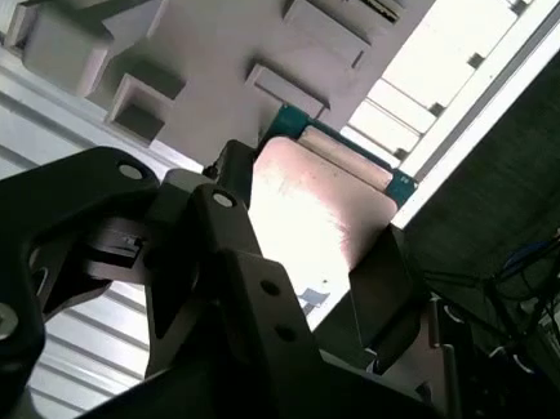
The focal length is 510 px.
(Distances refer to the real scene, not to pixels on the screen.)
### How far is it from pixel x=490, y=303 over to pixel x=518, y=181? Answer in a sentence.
Taking depth into account, pixel x=490, y=303 and pixel x=518, y=181 are 32.2 cm apart.

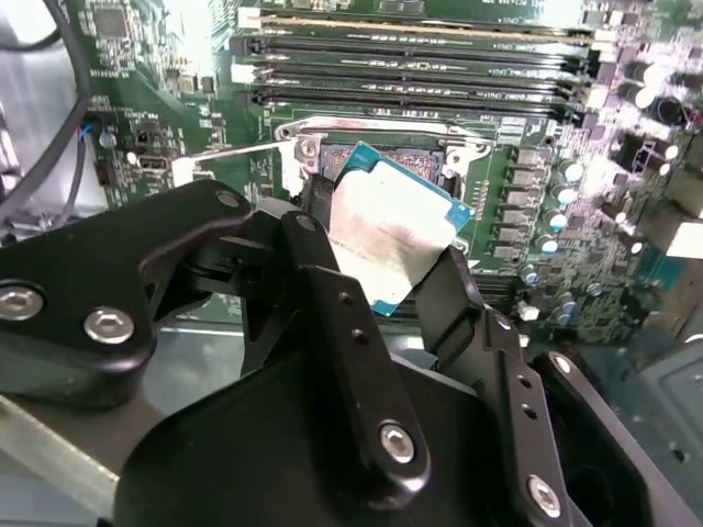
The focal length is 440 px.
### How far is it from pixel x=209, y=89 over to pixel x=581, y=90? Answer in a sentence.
Taking depth into account, pixel x=209, y=89 and pixel x=581, y=90 are 16.5 cm apart.

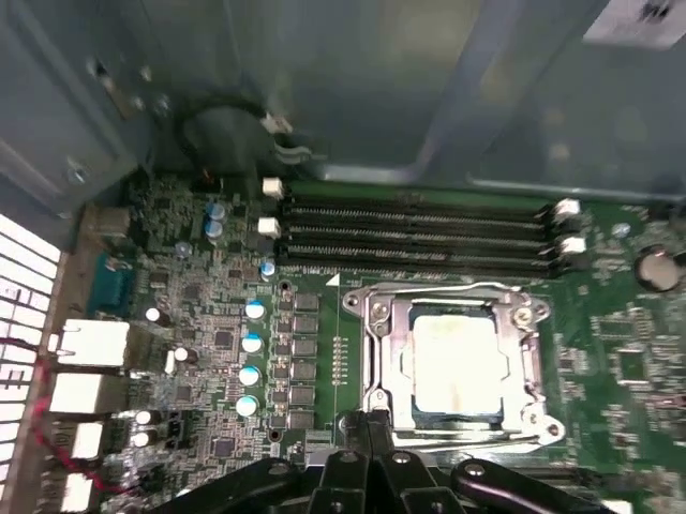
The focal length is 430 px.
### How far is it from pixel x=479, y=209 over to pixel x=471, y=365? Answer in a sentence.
Taking depth into account, pixel x=479, y=209 and pixel x=471, y=365 are 8.3 cm apart.

